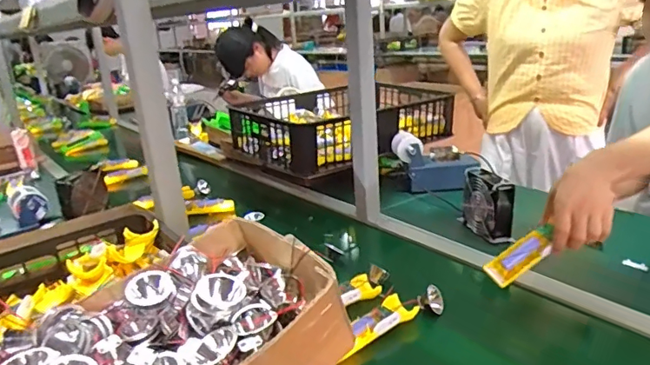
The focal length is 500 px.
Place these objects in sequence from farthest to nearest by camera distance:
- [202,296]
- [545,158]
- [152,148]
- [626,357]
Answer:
[545,158] > [626,357] > [152,148] > [202,296]

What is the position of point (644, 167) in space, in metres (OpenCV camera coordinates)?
(0.459, -0.022, 0.712)

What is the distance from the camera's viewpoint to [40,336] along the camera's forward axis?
0.468 m

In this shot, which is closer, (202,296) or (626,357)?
(202,296)

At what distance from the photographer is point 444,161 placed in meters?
1.239

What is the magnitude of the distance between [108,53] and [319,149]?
5.091 feet

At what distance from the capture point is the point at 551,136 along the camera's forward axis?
1.381 m

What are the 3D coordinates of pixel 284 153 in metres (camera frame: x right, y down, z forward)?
(-0.101, -0.073, 1.242)

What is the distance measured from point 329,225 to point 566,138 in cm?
69.7

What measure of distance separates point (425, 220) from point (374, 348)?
0.445 m

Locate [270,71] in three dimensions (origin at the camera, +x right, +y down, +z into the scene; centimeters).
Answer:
(-23.3, -47.5, 212.6)

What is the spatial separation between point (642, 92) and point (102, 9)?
1.117m

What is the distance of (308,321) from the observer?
0.422 metres

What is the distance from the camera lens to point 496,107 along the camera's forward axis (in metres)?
1.457

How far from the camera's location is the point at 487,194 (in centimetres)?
96.0

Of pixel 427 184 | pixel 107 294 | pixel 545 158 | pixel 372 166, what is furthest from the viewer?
pixel 545 158

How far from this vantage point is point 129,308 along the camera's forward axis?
0.508 m

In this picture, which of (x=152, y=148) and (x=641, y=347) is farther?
(x=641, y=347)

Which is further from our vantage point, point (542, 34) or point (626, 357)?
point (542, 34)

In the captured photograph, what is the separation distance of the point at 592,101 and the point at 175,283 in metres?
1.278

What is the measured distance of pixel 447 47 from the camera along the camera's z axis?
155.2cm

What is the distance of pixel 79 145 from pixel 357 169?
4.277 ft

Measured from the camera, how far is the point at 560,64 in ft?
4.260
